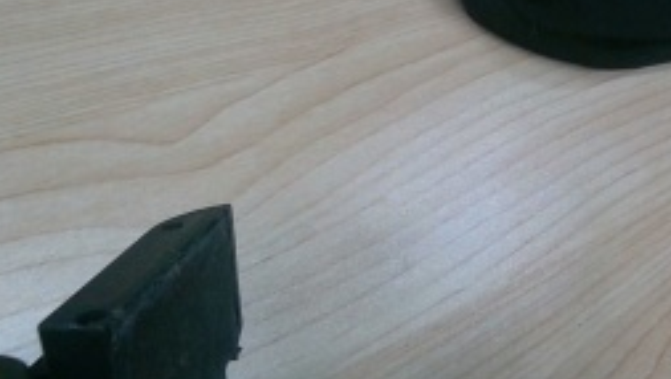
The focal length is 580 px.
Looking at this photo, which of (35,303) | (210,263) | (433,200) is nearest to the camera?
(210,263)

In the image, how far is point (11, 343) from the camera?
0.122m

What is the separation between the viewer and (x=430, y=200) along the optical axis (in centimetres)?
14.9

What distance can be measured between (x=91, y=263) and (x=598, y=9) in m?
0.161

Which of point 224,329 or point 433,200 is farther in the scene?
point 433,200

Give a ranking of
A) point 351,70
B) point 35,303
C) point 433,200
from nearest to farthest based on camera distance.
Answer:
point 35,303 < point 433,200 < point 351,70

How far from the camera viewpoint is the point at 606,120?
0.171 metres

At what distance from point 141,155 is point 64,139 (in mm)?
19

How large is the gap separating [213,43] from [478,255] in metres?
0.099

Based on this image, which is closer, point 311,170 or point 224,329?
point 224,329

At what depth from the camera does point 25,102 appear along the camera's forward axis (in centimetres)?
15.9

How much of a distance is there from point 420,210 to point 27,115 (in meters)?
0.102

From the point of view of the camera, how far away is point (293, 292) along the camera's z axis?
0.132m

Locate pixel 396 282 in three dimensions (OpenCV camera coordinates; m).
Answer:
(0.015, 0.022, 0.134)

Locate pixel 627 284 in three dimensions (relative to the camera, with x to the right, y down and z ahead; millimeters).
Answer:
(74, 24, 137)

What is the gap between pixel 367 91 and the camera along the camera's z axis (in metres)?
0.170

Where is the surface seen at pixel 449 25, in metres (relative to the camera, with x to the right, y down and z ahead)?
(0.038, -0.054, 0.190)

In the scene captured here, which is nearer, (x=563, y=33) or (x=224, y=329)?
(x=224, y=329)

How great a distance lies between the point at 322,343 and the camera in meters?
0.125

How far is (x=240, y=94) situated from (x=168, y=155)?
0.090 ft

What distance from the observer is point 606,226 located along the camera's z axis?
0.484ft

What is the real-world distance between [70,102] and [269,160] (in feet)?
0.176

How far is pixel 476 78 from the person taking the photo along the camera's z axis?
17.7 cm
